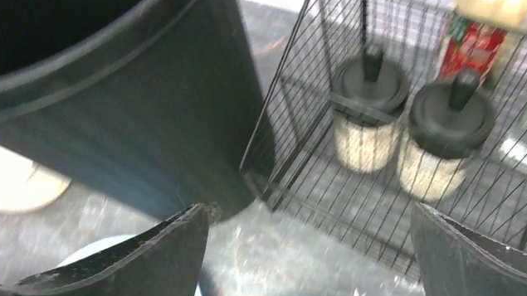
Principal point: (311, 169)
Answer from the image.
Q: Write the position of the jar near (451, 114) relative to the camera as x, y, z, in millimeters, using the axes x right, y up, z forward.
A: [103, 41, 263]
